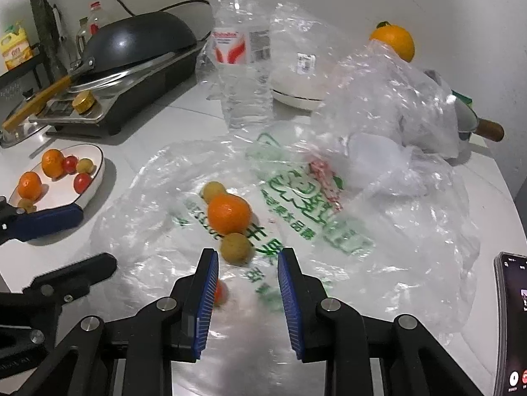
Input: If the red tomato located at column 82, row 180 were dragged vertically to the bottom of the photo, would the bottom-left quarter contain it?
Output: Yes.
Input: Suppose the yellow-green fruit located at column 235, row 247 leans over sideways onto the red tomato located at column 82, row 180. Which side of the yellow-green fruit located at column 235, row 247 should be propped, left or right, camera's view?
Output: Left.
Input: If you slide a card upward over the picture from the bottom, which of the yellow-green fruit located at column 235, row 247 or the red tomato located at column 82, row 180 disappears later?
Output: The red tomato.
